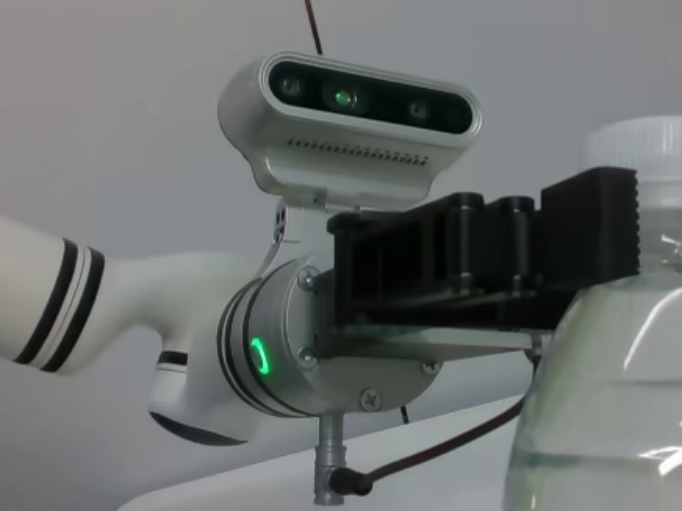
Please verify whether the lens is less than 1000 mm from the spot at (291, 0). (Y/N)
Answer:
Y
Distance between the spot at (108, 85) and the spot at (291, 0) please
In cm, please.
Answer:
approx 14.5 cm
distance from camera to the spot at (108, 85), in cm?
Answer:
Its depth is about 69.4 cm.
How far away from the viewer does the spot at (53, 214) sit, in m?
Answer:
Looks like 0.711 m.
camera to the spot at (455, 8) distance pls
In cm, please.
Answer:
Roughly 70.8 cm from the viewpoint.
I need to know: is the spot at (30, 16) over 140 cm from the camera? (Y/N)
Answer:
N
